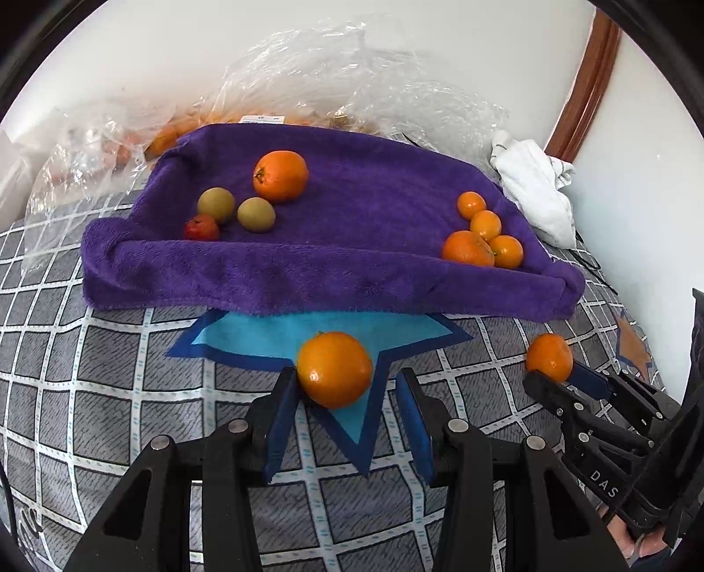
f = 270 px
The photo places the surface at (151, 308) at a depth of 12.7 cm.
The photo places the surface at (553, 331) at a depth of 18.8 cm.
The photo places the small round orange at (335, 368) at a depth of 10.5 cm.
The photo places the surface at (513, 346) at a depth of 16.9 cm.
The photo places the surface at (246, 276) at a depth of 12.2 cm.
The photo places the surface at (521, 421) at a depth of 13.3 cm.
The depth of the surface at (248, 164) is 22.3 cm.
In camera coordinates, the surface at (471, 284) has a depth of 15.4 cm.
